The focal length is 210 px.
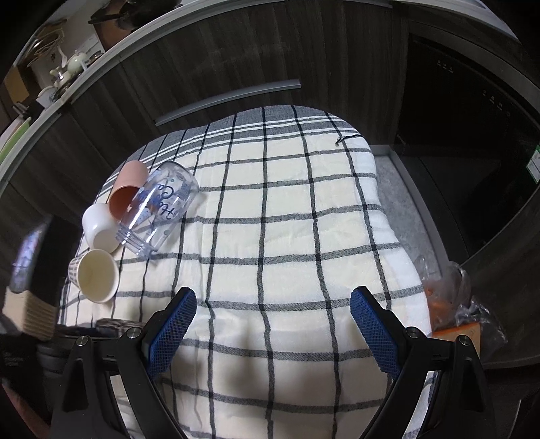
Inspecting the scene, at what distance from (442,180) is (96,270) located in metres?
0.87

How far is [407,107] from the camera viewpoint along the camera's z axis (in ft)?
1.84

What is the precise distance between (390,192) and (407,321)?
2.647 ft

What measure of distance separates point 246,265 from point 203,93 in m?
0.70

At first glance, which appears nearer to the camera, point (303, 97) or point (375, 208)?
point (375, 208)

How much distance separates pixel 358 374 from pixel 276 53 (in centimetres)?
79.4

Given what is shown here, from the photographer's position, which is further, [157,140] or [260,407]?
[157,140]

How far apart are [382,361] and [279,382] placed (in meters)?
0.12

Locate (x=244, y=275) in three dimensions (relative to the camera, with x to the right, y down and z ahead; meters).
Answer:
(-0.029, 0.045, 0.211)

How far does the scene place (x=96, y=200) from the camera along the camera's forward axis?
369 millimetres

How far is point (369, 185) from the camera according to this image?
9.43 inches

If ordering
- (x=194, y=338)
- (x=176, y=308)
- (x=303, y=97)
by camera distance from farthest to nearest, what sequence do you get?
(x=303, y=97)
(x=194, y=338)
(x=176, y=308)

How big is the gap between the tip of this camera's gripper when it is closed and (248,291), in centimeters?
8.0

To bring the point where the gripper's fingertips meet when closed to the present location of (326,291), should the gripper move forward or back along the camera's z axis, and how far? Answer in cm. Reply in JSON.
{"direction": "forward", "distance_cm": 5.7}

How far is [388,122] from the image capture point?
0.71 meters

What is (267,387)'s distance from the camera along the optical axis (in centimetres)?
14.9

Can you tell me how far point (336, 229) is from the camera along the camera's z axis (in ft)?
0.71

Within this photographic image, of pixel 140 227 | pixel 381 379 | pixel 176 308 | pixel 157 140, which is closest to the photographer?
pixel 176 308

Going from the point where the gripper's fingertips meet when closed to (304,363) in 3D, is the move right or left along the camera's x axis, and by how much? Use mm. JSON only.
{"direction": "right", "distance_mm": 27}

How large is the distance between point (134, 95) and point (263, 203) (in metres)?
0.76

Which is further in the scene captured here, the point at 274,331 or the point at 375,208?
the point at 375,208

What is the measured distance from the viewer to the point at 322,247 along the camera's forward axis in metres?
0.21

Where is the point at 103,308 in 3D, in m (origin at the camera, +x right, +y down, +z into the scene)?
(-0.252, 0.114, 0.216)

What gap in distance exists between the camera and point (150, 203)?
0.690 ft

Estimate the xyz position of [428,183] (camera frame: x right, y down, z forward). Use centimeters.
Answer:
(56.3, -17.5, 58.0)

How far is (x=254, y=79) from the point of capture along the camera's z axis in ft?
1.89

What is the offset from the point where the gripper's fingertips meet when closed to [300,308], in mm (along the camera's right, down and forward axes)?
(25, 35, 54)
